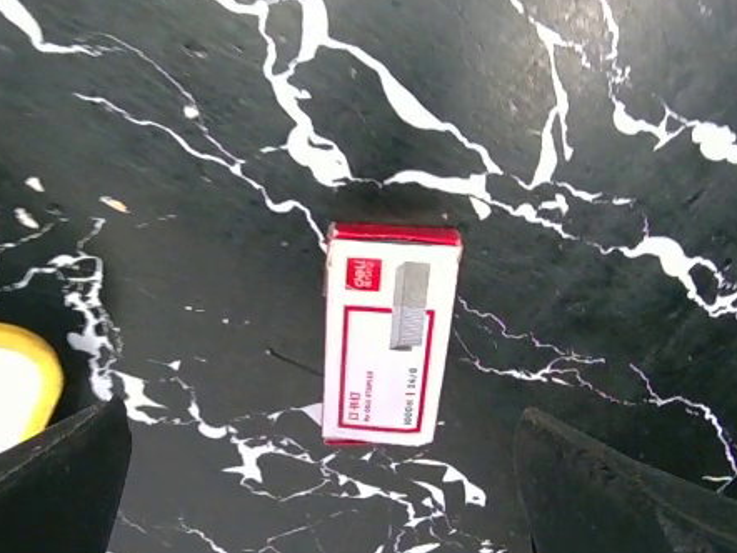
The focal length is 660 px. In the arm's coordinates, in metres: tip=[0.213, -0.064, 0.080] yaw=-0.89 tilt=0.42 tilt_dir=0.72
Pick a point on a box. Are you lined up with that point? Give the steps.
Box: pixel (392, 275)
Spot straight below the gripper: (324, 329)
Gap right in the picture ≈ 0.019 m
Gap up in the picture ≈ 0.018 m
Picture right, in the arm's axes = (cos(yaw), sin(yaw)) = (cos(-0.89), sin(-0.89)) = (0.629, -0.777)
Picture up, in the arm's axes = (-sin(yaw), cos(yaw)) = (0.777, 0.629)
Move = gap right · picture right + gap up · picture up = 0.019 · (0.629, -0.777) + 0.018 · (0.777, 0.629) = (0.026, -0.003) m
Target = tip + move = (0.213, -0.064) + (0.026, -0.003) = (0.239, -0.067) m
Length of the move = √(0.026² + (-0.003)²) = 0.026 m
Lined up (within 0.02 m)? 0.026 ≥ 0.02, so no
